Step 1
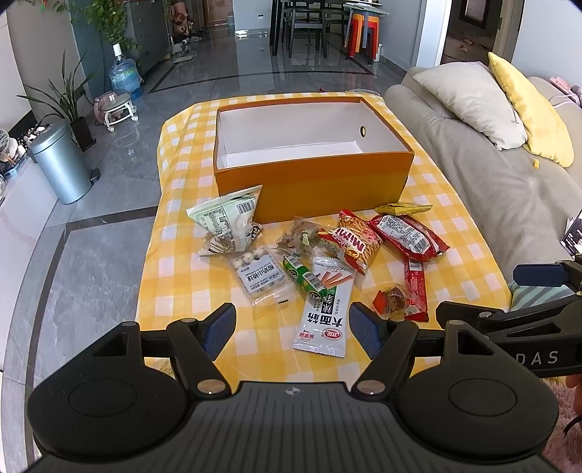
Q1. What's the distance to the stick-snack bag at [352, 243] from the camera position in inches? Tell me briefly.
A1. It's about 13.8 inches away.

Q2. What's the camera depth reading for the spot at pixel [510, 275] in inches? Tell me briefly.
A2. 18.5 inches from the camera.

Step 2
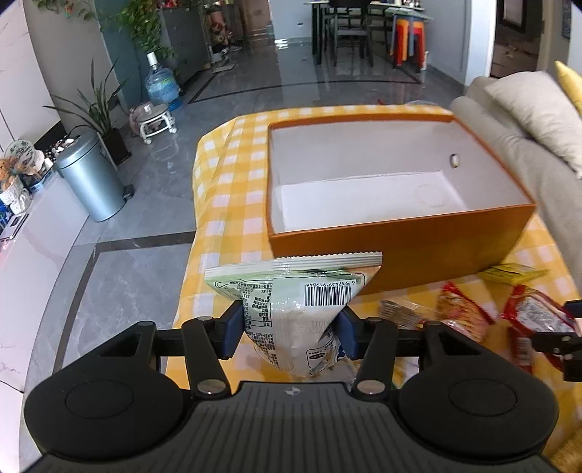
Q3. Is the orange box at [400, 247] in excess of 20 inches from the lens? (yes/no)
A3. No

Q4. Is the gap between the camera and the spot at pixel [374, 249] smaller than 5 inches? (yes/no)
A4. No

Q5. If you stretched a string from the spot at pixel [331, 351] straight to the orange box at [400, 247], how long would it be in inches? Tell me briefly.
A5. They're about 5.3 inches apart.

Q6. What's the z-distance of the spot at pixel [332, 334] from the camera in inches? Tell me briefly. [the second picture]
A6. Around 5.3 inches.

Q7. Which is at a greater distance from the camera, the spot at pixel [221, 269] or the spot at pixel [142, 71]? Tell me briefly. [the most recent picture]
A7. The spot at pixel [142, 71] is further.

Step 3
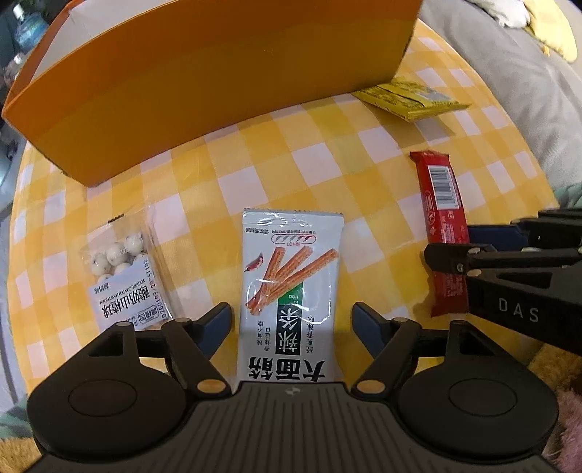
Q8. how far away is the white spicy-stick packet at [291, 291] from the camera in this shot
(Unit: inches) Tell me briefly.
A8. It's about 6.1 inches away.

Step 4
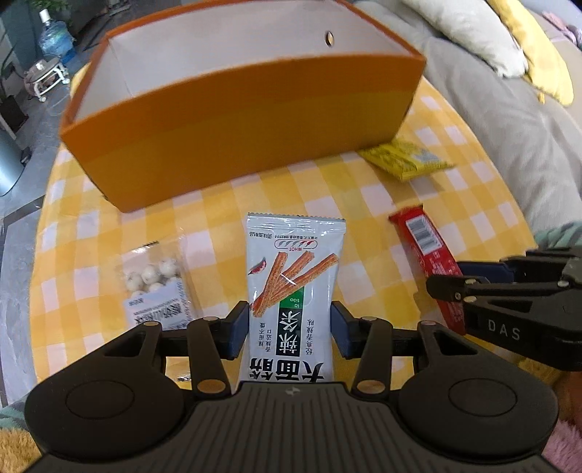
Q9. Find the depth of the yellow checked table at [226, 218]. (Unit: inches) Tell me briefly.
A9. I'd estimate 8.9 inches.

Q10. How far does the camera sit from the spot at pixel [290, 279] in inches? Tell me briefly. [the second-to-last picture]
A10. 6.2 inches, roughly.

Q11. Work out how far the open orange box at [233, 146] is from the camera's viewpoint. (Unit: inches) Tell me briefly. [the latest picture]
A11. Maybe 8.0 inches.

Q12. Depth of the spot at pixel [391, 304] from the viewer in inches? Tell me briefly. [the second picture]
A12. Approximately 10.2 inches.

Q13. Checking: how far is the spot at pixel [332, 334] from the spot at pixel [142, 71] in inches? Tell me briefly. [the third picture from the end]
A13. Roughly 107.3 inches.

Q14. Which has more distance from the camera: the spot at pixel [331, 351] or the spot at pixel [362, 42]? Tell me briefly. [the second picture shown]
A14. The spot at pixel [362, 42] sits farther back.

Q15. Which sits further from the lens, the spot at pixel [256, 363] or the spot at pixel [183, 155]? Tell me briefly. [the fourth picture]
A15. The spot at pixel [183, 155] is deeper.

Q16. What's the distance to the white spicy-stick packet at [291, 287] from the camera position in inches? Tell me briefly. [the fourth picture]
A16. Maybe 5.8 inches.

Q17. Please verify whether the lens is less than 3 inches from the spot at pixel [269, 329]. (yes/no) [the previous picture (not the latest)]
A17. No

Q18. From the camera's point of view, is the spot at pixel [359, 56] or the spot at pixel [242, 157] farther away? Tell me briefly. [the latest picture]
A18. The spot at pixel [242, 157] is the farther one.

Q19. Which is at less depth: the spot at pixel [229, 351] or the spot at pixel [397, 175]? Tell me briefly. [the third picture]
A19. The spot at pixel [229, 351] is nearer the lens.

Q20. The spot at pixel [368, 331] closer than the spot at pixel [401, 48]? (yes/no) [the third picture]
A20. Yes

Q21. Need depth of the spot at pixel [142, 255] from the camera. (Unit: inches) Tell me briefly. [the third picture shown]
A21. About 5.9 inches.

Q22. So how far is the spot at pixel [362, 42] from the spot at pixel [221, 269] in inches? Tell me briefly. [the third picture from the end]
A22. Estimated: 133.1 inches.

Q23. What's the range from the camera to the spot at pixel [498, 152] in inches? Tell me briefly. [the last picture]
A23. 15.5 inches.

